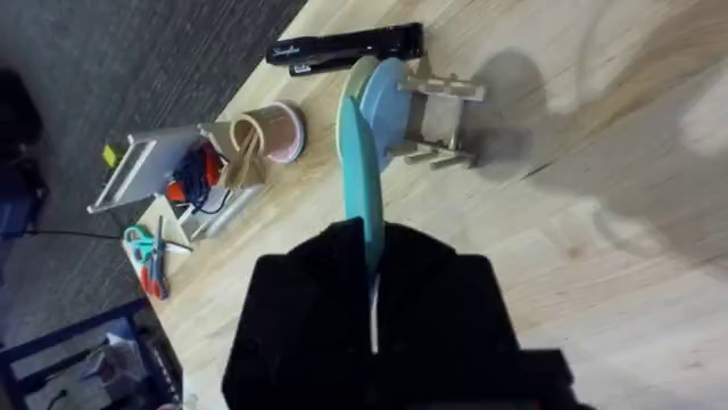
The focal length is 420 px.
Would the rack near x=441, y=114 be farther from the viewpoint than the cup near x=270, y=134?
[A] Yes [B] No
[B]
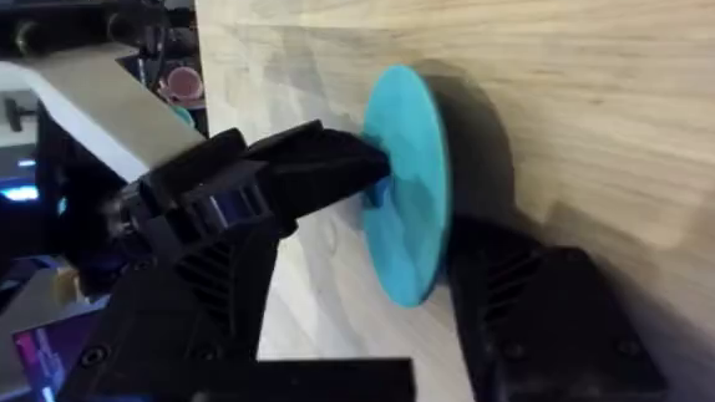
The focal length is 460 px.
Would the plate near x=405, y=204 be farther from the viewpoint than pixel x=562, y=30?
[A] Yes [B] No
[A]
